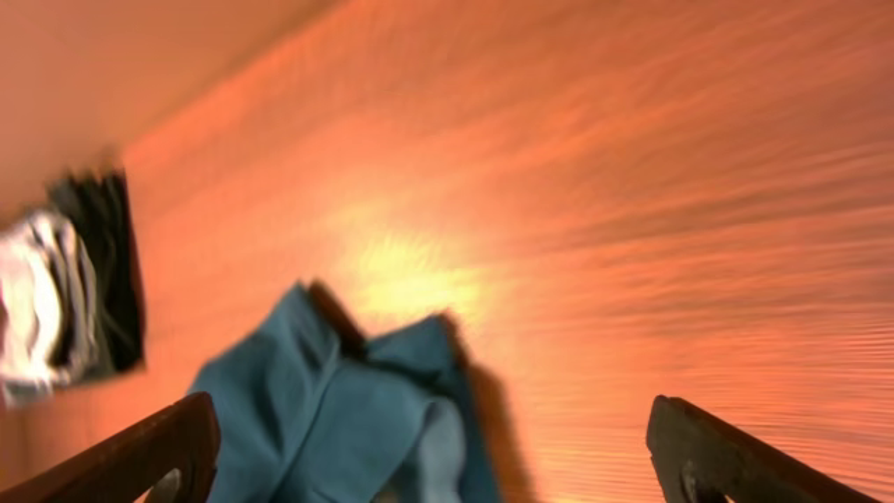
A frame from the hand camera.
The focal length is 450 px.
Q: Q: lateral offset of the cloth seen at <340, 424> from the end effector's fingertips.
1) left: 7.4 centimetres 2) right: 7.4 centimetres
A: 1) left: 7.4 centimetres
Q: In the picture from the camera on the wrist, what's the up/down difference between the cloth seen at <340, 424> and the gripper's direction line?
1) down: 17.4 centimetres 2) up: 17.4 centimetres
A: 1) down: 17.4 centimetres
Q: After going 30 centimetres forward, am I still short of the cloth seen at <340, 424>?
1) Yes 2) No
A: 2) No
